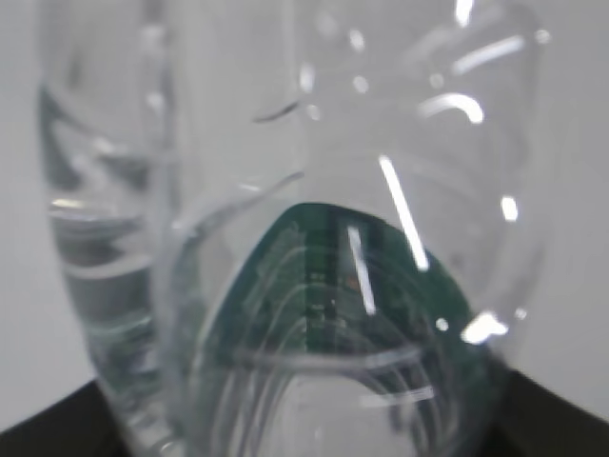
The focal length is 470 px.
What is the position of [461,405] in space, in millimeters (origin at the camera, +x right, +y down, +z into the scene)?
(26, 32, 79)

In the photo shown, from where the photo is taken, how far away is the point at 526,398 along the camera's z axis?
73mm

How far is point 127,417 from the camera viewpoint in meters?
0.07

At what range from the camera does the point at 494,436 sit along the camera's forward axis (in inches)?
2.49

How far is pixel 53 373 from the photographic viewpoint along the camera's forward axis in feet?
0.55

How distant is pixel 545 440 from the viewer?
0.06 m

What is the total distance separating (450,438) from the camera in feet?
0.27

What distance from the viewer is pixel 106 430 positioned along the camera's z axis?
0.210ft

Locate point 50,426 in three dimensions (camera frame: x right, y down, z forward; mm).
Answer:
(-36, 30, 66)

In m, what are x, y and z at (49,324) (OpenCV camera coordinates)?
(-0.088, 0.039, 0.161)

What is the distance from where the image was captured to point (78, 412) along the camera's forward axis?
0.07 meters

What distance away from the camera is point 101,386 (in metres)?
0.08
